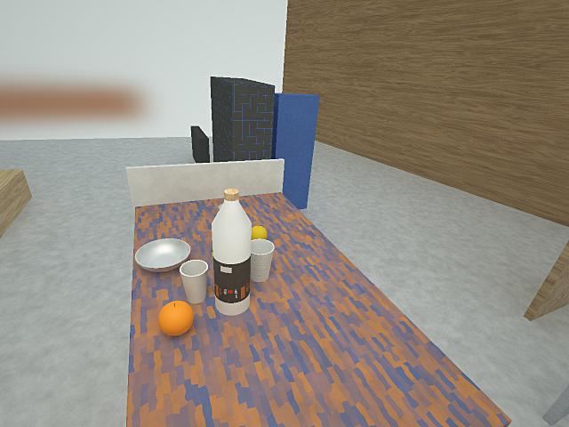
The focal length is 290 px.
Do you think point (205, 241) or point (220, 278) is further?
point (205, 241)

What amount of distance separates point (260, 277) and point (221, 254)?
22.1 centimetres

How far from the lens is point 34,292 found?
5.144ft

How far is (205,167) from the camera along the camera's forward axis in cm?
124.1

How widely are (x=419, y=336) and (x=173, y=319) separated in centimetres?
56.8

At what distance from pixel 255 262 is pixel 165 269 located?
0.252 m

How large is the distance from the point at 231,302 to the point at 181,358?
154 mm

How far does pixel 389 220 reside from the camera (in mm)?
2654

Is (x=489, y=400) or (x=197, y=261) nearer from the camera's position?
(x=489, y=400)

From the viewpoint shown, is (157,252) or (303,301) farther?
(157,252)

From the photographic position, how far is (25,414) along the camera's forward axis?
104.3 cm

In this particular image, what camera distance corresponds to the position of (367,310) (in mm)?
764

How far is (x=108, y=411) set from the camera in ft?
3.520

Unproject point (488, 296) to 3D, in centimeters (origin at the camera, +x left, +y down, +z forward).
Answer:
(-126.4, 51.5, 180.2)

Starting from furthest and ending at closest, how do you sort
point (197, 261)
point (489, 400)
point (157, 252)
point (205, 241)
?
point (205, 241), point (157, 252), point (197, 261), point (489, 400)

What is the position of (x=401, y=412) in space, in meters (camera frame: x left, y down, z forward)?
(-0.216, 0.367, 0.538)

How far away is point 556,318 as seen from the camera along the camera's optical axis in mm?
1677

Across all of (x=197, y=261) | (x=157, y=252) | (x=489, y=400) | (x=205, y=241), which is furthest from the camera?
(x=205, y=241)

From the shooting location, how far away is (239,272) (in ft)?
2.175

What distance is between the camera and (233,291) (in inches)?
26.80

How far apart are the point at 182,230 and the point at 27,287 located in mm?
1225

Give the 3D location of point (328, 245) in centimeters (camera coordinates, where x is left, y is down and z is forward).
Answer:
(-15.6, 11.5, 102.9)

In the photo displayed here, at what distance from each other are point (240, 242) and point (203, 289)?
19.7 cm
